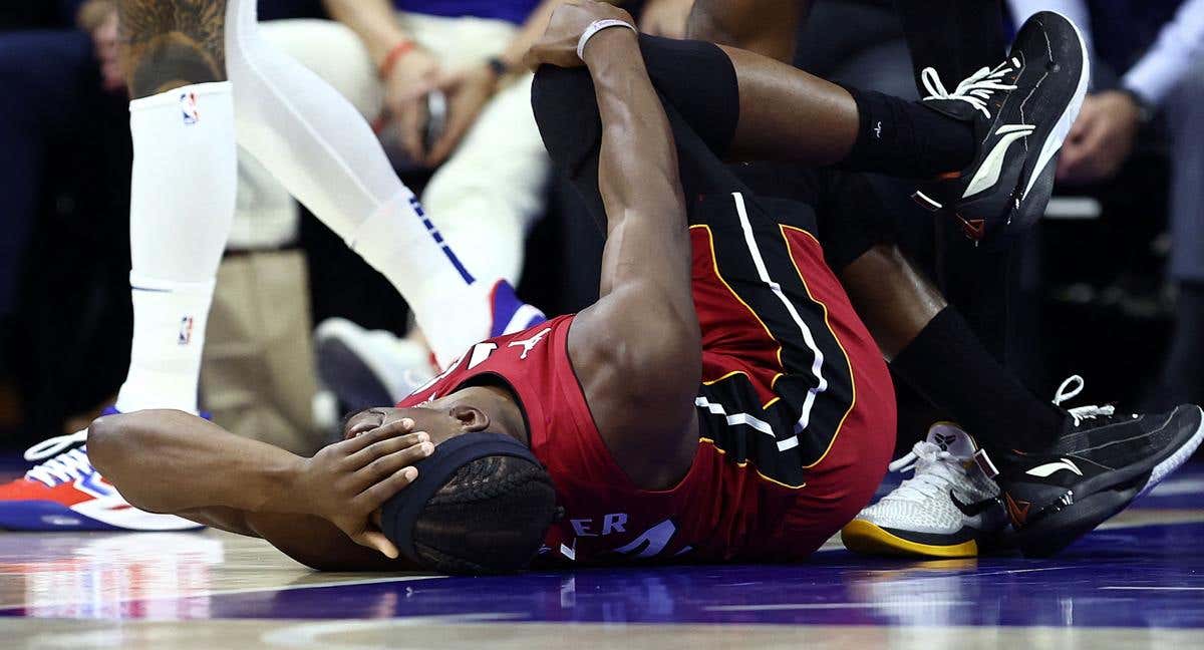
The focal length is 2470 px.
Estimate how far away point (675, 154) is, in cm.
285.3
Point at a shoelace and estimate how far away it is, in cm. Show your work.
Location: (970, 85)
Edges: (925, 89), (1013, 84)
Span in the image = √((1013 - 925)² + (89 - 84)²) = 88 px
Actual span ≈ 11.4 cm
Depth = focal length × actual span / span in the image = 2470 × 11.4 / 88 = 320.0 cm
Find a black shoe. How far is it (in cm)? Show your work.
Location: (1011, 126)
Edges: (965, 235), (1062, 16)
Span in the image = √((1062 - 965)² + (235 - 16)²) = 240 px
Actual span ≈ 29.9 cm
Depth = focal length × actual span / span in the image = 2470 × 29.9 / 240 = 307.7 cm
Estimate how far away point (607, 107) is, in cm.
287.7
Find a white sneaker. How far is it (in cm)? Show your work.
Location: (933, 504)
Edges: (854, 552), (981, 471)
Span in the image = √((981 - 854)² + (552 - 471)²) = 151 px
Actual span ≈ 18.5 cm
Depth = focal length × actual span / span in the image = 2470 × 18.5 / 151 = 302.6 cm
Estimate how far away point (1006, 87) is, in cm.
311.3
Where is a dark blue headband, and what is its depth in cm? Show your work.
Location: (437, 477)
Edges: (383, 529), (501, 433)
Span in the image = √((501 - 383)² + (529 - 433)²) = 152 px
Actual span ≈ 15.7 cm
Depth = focal length × actual span / span in the image = 2470 × 15.7 / 152 = 255.1 cm
